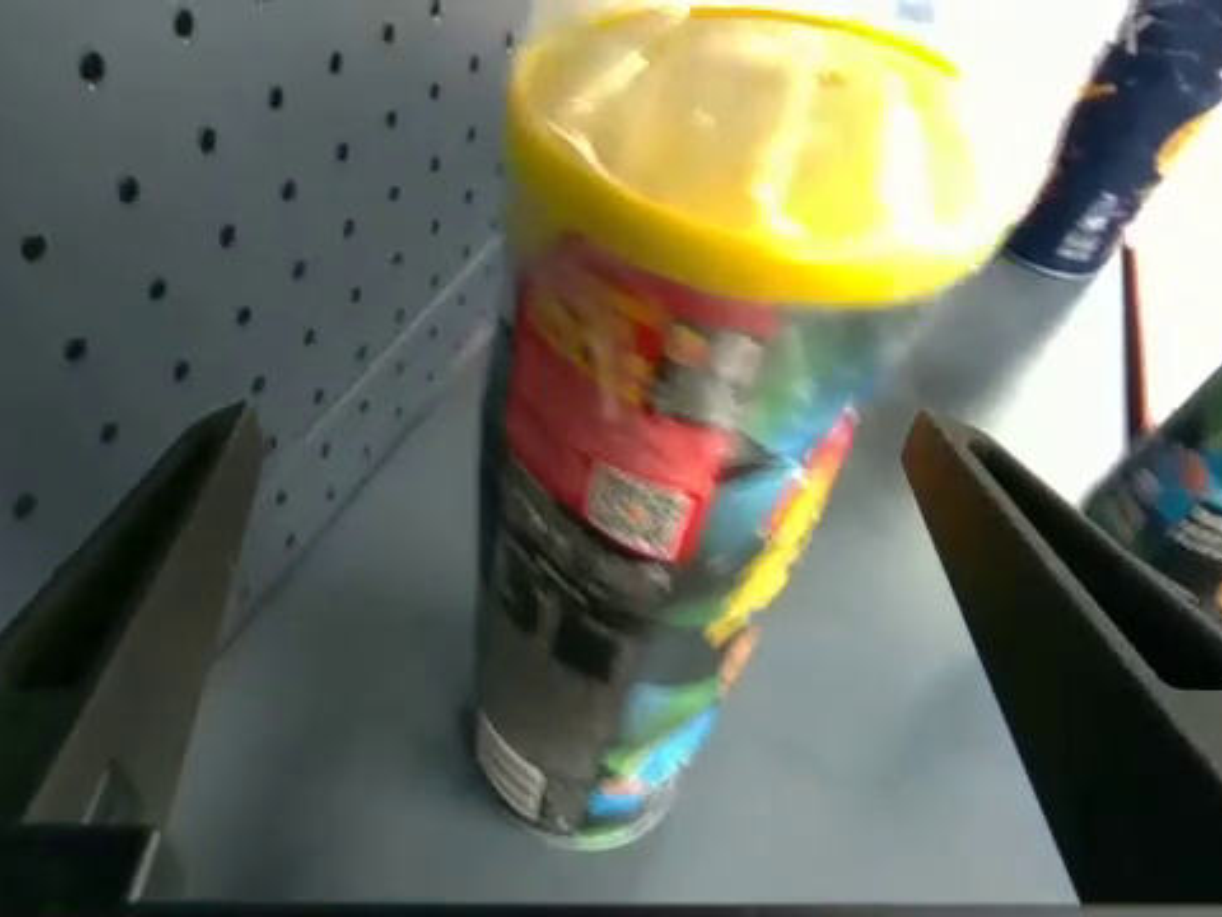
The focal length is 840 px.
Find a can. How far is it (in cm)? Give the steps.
Position in the image: (1185, 47)
Edge pixels: (1089, 84), (1179, 151)
Size in pixels = √((1179 - 1089)² + (151 - 84)²) = 112 px
Actual size ≈ 5.7 cm
Depth = focal length · actual size / size in pixels = 840 · 5.7 / 112 = 42.8 cm
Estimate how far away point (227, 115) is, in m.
0.198
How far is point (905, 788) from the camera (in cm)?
25.8
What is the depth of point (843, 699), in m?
0.278
